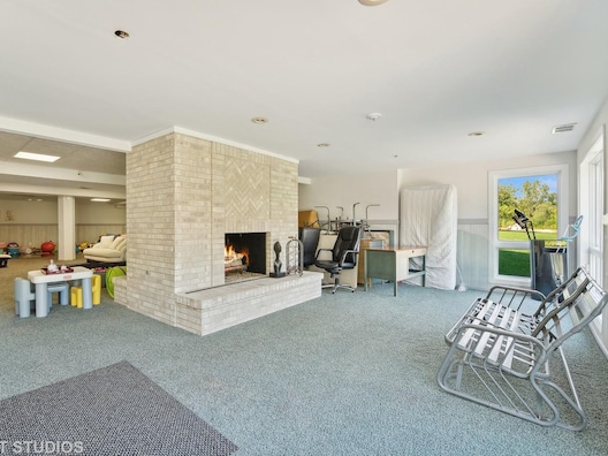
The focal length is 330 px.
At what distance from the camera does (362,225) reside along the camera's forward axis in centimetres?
673

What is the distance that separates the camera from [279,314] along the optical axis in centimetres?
430

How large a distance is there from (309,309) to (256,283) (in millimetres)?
825

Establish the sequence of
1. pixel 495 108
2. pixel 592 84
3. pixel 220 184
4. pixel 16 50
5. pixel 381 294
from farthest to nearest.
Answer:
pixel 381 294, pixel 220 184, pixel 495 108, pixel 592 84, pixel 16 50

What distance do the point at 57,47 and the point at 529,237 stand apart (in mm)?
6097

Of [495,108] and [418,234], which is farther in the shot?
[418,234]

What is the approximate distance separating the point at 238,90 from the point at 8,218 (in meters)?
13.3

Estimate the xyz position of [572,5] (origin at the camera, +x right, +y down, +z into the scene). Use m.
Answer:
(1.44, -1.20, 1.84)

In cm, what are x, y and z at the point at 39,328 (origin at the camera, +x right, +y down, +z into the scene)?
(-303, 115, 361)

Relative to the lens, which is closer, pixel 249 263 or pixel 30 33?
pixel 30 33

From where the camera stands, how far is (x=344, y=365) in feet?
9.28

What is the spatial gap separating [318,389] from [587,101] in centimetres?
362

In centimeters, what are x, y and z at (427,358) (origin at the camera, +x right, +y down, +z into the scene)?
(110, 117, 301)

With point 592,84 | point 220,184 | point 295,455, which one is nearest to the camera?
point 295,455

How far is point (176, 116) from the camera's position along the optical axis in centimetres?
353

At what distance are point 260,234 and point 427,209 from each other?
3.30 m

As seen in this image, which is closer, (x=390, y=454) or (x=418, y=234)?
(x=390, y=454)

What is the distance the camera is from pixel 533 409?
88.8 inches

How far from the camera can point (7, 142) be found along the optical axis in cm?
431

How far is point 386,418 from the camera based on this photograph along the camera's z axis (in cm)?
208

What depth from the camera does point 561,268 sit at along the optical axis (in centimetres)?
495

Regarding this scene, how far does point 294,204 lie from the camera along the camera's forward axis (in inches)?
229

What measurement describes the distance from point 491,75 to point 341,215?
516 centimetres
